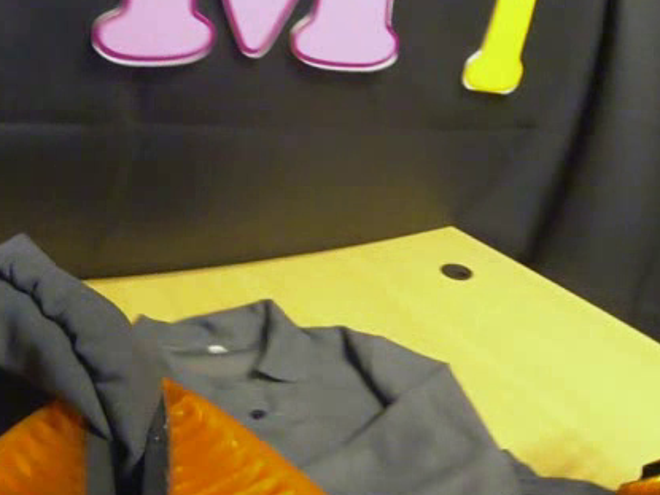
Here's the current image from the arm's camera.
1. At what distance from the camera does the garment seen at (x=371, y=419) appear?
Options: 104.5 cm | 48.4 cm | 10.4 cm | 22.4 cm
48.4 cm
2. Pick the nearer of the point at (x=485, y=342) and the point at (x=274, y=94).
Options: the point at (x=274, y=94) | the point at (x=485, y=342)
the point at (x=274, y=94)
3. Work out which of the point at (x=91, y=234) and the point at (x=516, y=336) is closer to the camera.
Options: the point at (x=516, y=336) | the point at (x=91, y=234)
the point at (x=91, y=234)
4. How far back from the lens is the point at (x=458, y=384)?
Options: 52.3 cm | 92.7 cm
52.3 cm
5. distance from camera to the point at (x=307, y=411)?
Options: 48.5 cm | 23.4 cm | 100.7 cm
48.5 cm
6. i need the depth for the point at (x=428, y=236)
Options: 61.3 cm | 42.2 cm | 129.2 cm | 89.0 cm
89.0 cm
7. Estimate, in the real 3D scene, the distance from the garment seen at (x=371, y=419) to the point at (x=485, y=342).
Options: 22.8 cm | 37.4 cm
22.8 cm
